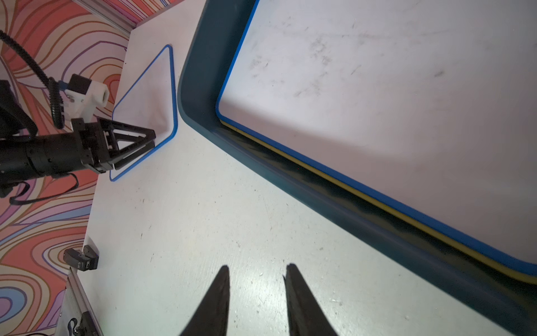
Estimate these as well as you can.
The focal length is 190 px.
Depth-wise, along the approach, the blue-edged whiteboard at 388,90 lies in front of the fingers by 8.8 cm.
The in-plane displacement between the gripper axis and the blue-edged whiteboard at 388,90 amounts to 9.5 cm to the right and 7.4 cm up.
